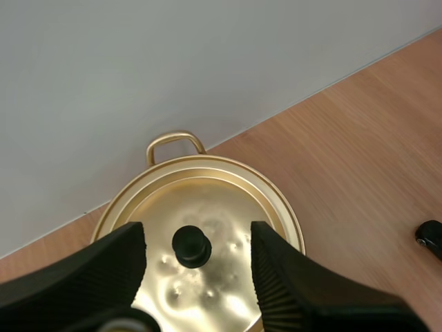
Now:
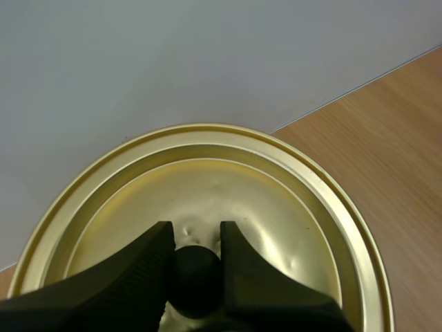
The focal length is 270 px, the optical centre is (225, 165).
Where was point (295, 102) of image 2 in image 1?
[279, 94]
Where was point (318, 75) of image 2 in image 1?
[300, 67]
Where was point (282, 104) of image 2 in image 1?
[266, 96]
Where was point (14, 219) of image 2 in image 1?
[11, 210]
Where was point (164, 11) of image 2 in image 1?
[139, 12]
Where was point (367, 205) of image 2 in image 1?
[348, 192]
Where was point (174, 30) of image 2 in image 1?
[150, 30]
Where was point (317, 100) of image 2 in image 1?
[302, 91]
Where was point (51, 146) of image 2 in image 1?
[41, 141]
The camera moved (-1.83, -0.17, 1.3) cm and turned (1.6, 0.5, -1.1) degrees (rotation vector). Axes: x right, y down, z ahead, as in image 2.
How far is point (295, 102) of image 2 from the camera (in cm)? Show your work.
In image 1: (279, 94)
Lens distortion: small
Without the rotation = (279, 94) rotated by (-1.6, -0.5, 1.1) degrees = (277, 103)
Disparity in x = 277 − 295 = -18 px
Pixels from centre = 277 − 225 = 52 px
Depth = (focal length × move right − pixels from centre × move ahead) ÷ disparity = (270 × (-1.83) − 52 × 1.3) ÷ (-18) = (-494.1 − 67.6) ÷ (-18) = -561.7 ÷ (-18) = 31.2 cm
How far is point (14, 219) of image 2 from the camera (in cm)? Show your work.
In image 1: (11, 210)
Lens distortion: small
Without the rotation = (11, 210) rotated by (-1.6, -0.5, 1.1) degrees = (5, 214)
Disparity in x = 5 − 14 = -9 px, too small to triangulate
Estimated depth ≈ 22.6 cm
